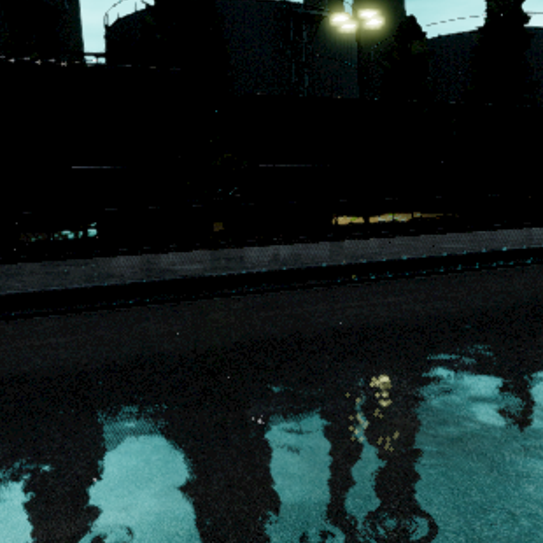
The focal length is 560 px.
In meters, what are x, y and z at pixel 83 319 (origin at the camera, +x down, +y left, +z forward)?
(0.55, 2.28, 7.03)

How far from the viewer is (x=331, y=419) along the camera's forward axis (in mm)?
3459

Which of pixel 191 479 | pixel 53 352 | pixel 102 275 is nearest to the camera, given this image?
pixel 191 479

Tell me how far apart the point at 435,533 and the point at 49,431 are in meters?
2.31

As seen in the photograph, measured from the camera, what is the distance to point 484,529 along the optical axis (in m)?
2.27

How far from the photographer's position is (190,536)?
2350 mm

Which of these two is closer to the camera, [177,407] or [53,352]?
[177,407]

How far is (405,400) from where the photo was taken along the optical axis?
3711 mm

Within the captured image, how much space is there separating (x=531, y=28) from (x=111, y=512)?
46.1m

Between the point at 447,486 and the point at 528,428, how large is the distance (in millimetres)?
853

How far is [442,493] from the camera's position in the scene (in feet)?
8.39

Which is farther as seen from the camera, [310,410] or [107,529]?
[310,410]

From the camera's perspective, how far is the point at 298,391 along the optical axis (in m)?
3.99

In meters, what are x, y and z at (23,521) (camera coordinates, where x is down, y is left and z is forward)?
(1.04, 1.04, 2.54)

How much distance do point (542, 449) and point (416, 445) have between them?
24.7 inches

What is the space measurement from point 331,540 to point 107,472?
4.09 ft

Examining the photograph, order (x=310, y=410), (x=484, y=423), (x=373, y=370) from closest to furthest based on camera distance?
(x=484, y=423) < (x=310, y=410) < (x=373, y=370)

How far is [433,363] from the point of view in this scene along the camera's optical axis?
4.48 metres

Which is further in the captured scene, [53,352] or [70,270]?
[70,270]

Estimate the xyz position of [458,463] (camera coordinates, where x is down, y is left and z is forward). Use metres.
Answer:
(0.92, -0.92, 2.82)

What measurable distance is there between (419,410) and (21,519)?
2199 millimetres

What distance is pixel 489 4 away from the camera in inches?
1281

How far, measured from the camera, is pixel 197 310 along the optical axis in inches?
286
